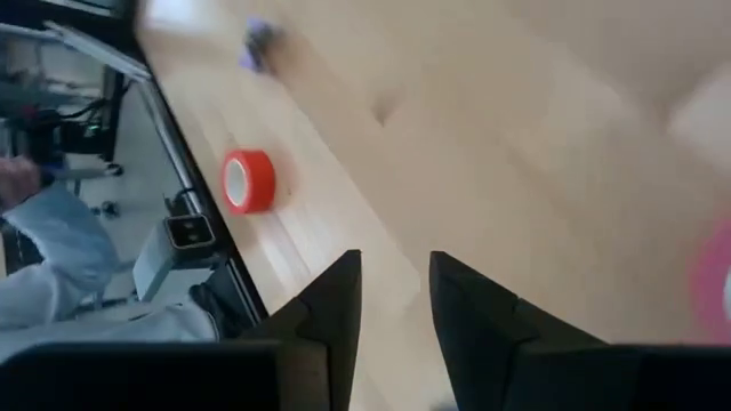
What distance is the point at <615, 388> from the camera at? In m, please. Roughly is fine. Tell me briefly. In this image, the depth of the point at <615, 388> is roughly 0.04 m.
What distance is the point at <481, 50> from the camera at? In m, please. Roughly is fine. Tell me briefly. In this image, the depth of the point at <481, 50> is roughly 0.19 m.
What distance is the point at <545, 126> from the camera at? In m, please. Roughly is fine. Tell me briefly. In this image, the depth of the point at <545, 126> is roughly 0.17 m.
